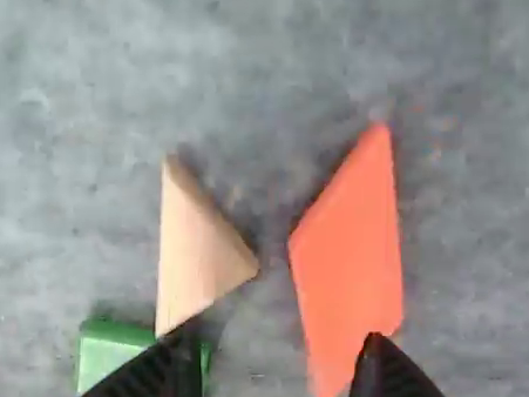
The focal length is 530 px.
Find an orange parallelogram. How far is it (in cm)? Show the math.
Pixel: (348, 254)
Edges: (290, 270), (400, 261)
Span in pixels = sqrt((400 - 290)**2 + (270 - 261)**2) = 110 px
True span ~ 2.8 cm
Depth = focal length * true span / span in pixels = 530 * 2.8 / 110 = 13.5 cm
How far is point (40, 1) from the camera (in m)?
0.115
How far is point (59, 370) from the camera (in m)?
0.158
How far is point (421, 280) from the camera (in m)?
0.136
